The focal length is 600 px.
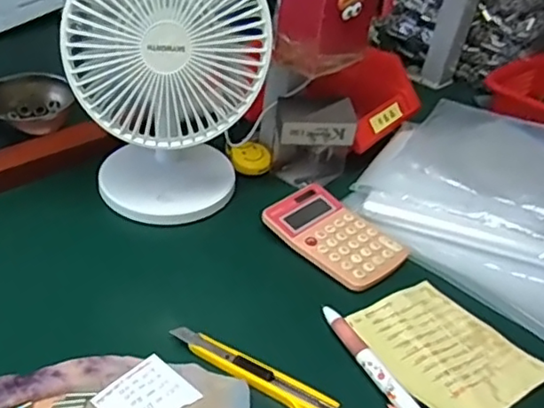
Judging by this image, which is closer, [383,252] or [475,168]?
[383,252]

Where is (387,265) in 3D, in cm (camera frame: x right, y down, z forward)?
(9.4, 5.4, 53.5)

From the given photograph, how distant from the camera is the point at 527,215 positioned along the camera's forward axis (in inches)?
22.10

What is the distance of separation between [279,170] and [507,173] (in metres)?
0.208

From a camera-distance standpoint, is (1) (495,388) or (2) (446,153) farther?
(2) (446,153)

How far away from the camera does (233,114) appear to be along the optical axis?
0.515m

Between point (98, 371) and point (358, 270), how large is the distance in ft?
0.762

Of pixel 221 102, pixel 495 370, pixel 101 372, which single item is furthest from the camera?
pixel 221 102

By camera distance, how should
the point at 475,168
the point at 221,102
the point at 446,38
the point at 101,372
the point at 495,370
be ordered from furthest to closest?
the point at 446,38
the point at 475,168
the point at 221,102
the point at 495,370
the point at 101,372

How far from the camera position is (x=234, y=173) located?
24.37 inches

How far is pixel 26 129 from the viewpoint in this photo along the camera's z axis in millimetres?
610

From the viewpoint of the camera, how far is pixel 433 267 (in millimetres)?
550

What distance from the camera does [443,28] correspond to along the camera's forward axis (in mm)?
842

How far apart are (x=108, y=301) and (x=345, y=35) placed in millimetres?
331

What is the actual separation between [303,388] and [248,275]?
16.3 cm

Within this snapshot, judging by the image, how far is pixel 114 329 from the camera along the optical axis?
569mm

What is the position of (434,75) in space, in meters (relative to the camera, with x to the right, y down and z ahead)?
(0.203, -0.164, 0.855)

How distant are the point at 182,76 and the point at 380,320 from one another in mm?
257

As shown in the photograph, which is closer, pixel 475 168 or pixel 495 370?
pixel 495 370

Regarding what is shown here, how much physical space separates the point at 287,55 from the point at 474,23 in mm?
365

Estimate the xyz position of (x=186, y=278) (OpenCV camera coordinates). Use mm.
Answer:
(-85, 73, 583)

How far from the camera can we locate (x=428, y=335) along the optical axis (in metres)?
0.487

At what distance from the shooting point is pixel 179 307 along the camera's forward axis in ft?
1.877
